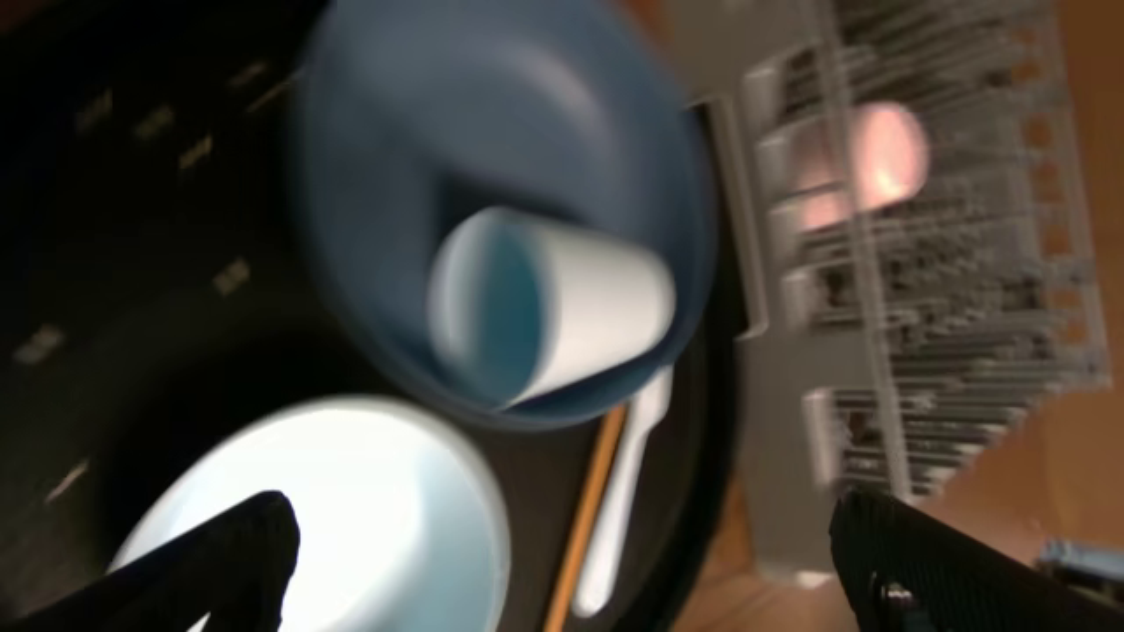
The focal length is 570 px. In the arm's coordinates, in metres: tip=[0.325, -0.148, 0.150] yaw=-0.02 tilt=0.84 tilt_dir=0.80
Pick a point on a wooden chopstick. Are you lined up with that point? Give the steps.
Wooden chopstick: at (594, 502)
Going straight down, the gripper lands at: (319, 443)
Offset right in the picture ≈ 0.136 m
Offset up in the picture ≈ -0.036 m
Picture right, in the arm's axes = (cos(yaw), sin(yaw)) = (cos(-0.02), sin(-0.02)) = (1.000, -0.020)
Picture up, in the arm's axes = (-sin(yaw), cos(yaw)) = (0.020, 1.000)
Move = offset right × picture right + offset up × picture up = 0.136 × (1.000, -0.020) + (-0.036) × (0.020, 1.000) = (0.135, -0.039) m
Goal = tip + move = (0.325, -0.148) + (0.135, -0.039) = (0.460, -0.187) m
Distance to move = √(0.135² + (-0.039)²) = 0.141 m
Lined up (within 0.02 m)? 0.141 ≥ 0.02, so no
